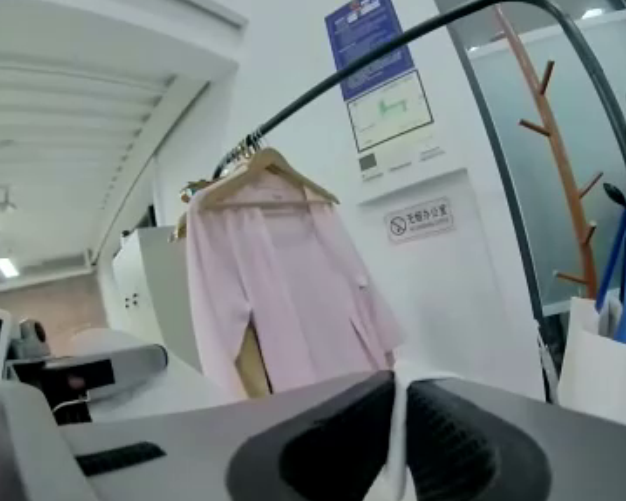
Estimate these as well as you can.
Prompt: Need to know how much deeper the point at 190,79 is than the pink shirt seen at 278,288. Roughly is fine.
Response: 99 cm

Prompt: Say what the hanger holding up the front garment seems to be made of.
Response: Light-coloured wood

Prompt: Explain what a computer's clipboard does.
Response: It temporarily holds copied or cut data so that it can be pasted somewhere else.

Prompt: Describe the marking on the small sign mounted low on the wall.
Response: It has a crossed-out cigarette in a circle beside a line of Chinese characters.

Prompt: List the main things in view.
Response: Pink shirt, hangers, dark clothes rail, wall signs, branching coat stand, pale cabinet, gripper

